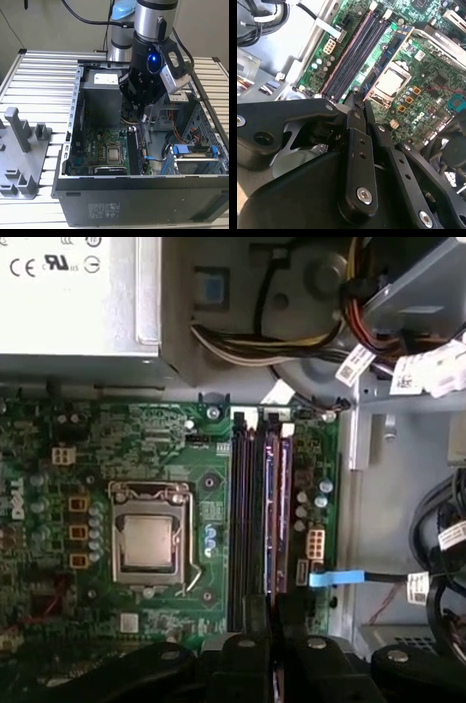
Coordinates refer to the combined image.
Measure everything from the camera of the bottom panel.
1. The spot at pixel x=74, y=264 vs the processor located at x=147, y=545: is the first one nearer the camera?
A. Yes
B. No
A
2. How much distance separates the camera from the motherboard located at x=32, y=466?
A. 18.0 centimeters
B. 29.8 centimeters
B
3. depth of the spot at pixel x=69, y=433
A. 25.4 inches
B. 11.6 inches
B
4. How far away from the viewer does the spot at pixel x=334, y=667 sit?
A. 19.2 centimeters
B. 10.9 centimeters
B
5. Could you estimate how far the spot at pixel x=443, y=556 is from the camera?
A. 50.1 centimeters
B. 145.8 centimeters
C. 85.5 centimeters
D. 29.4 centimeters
D
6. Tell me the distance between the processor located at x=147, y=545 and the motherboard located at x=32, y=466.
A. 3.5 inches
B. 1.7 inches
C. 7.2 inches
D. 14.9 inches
A
